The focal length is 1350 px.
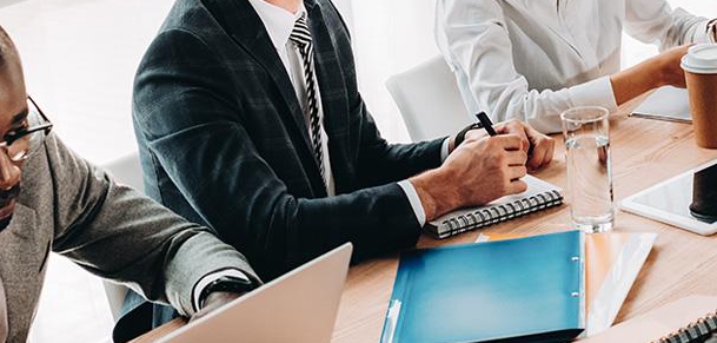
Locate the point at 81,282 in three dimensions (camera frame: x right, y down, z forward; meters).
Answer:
(-0.57, 0.23, 2.87)

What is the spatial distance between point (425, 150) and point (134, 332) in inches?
23.7

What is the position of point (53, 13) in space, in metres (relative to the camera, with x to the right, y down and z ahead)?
(-0.60, -0.31, 2.73)

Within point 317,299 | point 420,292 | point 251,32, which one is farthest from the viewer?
point 251,32

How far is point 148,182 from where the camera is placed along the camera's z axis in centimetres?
213

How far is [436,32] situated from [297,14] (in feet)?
1.56

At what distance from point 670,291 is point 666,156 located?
21.9 inches

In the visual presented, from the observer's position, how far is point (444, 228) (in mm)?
1943

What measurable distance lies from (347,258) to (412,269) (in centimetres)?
41

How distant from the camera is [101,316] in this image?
9.61ft

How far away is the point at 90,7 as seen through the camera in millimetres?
2796

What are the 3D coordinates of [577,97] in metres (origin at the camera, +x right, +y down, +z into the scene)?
(0.41, -0.14, 2.48)

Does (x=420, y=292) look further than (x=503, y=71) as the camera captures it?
No

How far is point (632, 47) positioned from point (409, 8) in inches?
52.9

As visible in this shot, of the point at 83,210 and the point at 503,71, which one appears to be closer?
the point at 83,210

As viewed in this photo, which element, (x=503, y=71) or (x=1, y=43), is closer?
(x=1, y=43)

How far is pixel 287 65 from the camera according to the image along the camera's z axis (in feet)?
7.32

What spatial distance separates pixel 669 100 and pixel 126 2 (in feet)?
3.80

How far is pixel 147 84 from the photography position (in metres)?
2.03

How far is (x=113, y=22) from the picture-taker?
2853mm

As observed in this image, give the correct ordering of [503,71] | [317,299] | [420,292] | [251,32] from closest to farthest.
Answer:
[317,299] < [420,292] < [251,32] < [503,71]

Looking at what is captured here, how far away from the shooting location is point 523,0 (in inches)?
106

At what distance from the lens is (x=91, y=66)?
2.84 meters
